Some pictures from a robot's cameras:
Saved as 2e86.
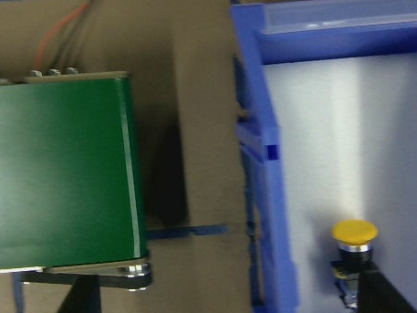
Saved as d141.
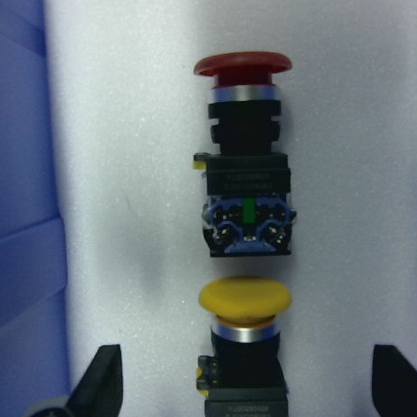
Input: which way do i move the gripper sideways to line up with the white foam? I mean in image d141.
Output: Left.
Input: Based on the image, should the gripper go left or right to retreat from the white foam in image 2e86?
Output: Left.
